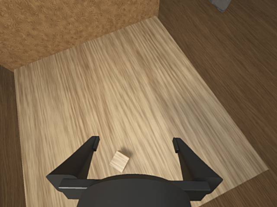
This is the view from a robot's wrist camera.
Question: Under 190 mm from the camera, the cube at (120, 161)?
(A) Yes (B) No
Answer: B

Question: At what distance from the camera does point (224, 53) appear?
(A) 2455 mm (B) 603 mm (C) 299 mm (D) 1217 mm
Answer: D

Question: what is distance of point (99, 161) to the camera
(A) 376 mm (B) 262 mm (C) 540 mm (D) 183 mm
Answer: A

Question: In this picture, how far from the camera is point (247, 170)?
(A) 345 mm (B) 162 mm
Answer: A

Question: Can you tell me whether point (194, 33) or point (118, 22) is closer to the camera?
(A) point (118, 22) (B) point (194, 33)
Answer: A

